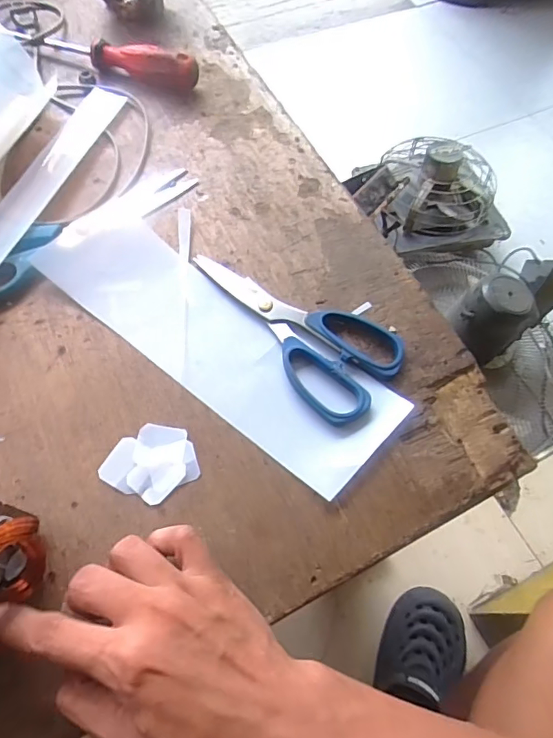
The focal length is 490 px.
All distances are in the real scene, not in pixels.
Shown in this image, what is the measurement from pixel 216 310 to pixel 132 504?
0.154 metres

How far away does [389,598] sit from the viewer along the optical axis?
74.4 cm

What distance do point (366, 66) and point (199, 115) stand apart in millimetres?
1541

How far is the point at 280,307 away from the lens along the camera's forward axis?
14.87 inches

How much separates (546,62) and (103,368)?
2103 mm

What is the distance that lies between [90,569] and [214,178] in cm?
33.4

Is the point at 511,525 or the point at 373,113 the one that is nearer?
the point at 511,525

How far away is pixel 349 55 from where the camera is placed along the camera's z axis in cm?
173.0

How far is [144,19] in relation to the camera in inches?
21.29

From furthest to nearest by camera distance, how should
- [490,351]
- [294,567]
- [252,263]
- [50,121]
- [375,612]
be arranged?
[490,351], [375,612], [50,121], [252,263], [294,567]

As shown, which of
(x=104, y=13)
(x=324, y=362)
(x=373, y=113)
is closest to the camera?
(x=324, y=362)

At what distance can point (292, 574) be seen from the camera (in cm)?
30.5

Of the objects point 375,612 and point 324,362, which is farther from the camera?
point 375,612

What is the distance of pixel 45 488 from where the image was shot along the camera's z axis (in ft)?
1.052

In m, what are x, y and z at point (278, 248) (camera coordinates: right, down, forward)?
(0.002, -0.101, 0.413)

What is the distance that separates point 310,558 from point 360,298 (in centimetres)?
20.2

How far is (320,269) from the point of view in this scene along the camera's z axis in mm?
407

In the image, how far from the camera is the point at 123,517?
1.034 feet

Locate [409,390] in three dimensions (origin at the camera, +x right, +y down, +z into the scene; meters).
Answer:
(0.098, 0.016, 0.362)

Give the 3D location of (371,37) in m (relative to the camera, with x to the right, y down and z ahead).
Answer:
(0.339, -1.180, 1.750)

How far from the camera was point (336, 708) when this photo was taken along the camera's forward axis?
0.247 m

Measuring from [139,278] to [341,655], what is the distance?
60.3 centimetres

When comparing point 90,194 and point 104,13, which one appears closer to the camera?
point 90,194
